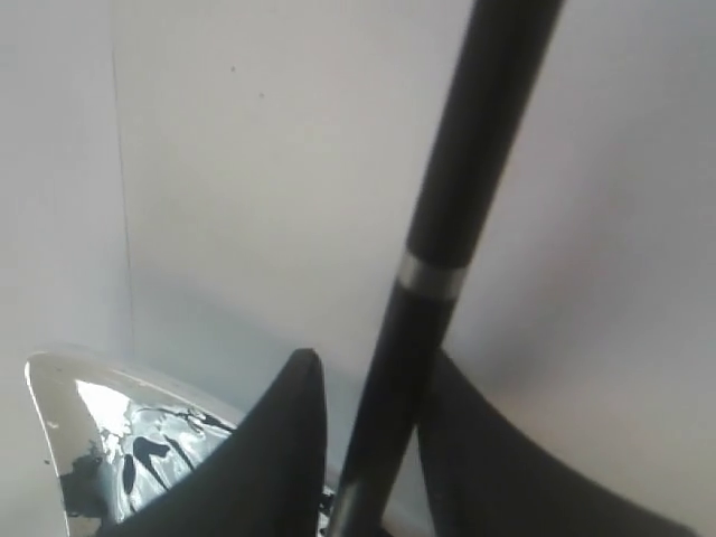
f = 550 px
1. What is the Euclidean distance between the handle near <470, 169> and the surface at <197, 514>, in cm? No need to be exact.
7 cm
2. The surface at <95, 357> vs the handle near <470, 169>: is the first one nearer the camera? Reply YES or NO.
NO
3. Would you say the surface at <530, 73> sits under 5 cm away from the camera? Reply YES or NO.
NO
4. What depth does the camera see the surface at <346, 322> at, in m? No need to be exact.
0.14 m
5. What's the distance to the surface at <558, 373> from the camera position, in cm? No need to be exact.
11 cm
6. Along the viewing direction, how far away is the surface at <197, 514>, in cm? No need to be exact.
7 cm
